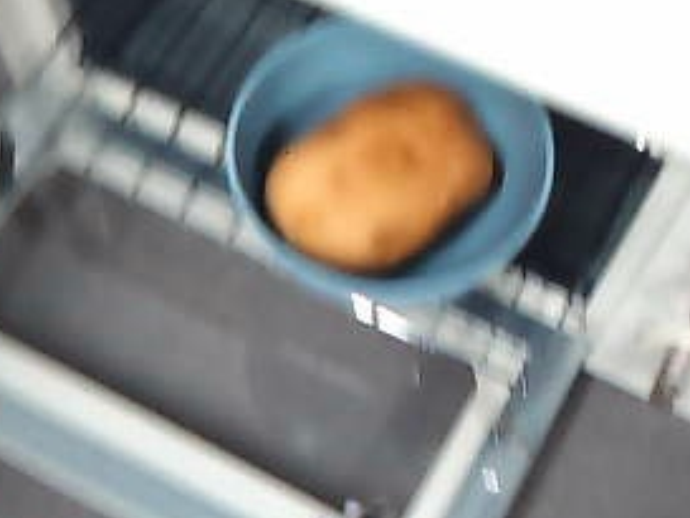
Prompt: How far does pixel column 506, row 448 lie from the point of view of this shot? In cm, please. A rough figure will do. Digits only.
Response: 47

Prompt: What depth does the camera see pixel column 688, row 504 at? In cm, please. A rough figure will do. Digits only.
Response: 50

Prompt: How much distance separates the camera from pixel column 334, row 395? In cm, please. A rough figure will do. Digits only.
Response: 52

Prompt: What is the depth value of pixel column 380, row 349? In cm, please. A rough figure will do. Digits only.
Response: 53

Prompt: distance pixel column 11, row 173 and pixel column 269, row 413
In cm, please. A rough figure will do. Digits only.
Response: 16

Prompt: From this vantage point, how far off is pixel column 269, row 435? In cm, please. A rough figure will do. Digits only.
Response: 51

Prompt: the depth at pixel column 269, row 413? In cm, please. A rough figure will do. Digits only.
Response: 52

